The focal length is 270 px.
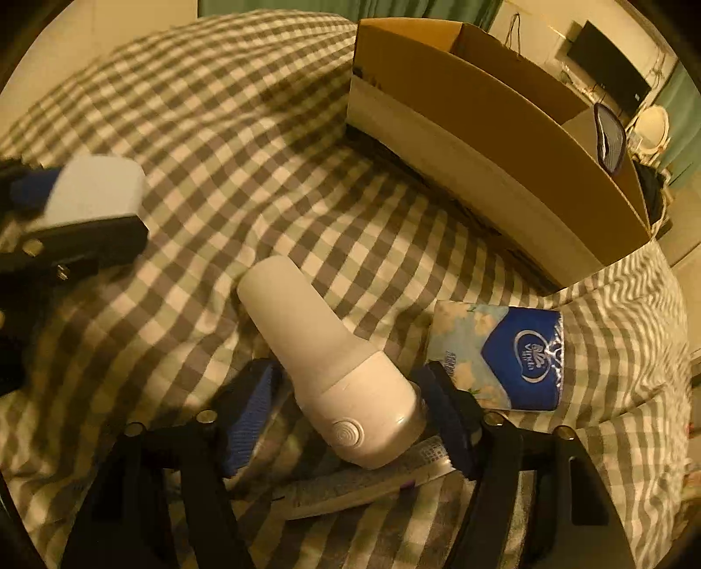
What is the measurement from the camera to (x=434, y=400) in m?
0.092

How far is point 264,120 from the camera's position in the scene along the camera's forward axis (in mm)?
149

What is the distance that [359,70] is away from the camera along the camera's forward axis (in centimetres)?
12.9

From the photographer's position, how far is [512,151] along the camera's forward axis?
4.41 inches

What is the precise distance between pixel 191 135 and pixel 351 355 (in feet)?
0.492

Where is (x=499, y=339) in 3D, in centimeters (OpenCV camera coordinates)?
(7.1, 2.2, 11.3)

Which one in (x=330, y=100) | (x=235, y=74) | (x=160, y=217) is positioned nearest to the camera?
(x=160, y=217)

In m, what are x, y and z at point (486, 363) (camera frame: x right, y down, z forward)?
(0.061, 0.032, 0.108)

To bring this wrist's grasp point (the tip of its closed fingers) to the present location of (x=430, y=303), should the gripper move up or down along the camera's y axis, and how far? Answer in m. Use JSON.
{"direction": "up", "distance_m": 0.031}

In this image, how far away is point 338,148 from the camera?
7.35 inches

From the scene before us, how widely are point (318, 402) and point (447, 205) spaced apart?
0.520 ft

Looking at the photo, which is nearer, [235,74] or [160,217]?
[160,217]

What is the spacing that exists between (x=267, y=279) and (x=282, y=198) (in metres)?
0.064

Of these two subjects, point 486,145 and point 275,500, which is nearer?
point 275,500

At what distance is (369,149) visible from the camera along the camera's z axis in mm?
188

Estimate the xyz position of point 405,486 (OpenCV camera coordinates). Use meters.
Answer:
(0.021, 0.074, 0.083)

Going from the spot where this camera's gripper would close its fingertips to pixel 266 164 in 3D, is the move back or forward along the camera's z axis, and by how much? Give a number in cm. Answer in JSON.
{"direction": "forward", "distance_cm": 2.2}

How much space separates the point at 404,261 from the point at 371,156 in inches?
3.94

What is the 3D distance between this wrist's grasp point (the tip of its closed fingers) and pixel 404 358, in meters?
0.026

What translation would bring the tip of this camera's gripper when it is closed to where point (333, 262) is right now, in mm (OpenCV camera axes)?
(-10, -53, 12)

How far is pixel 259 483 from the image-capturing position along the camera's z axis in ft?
0.300

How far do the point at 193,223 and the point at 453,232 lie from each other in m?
0.164

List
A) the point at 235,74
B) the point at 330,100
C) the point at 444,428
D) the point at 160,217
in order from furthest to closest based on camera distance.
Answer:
the point at 330,100 > the point at 235,74 > the point at 160,217 > the point at 444,428

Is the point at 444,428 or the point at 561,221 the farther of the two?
the point at 561,221

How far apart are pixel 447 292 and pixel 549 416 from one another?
0.316 feet

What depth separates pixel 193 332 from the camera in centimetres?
10.4

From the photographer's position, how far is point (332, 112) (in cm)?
19.2
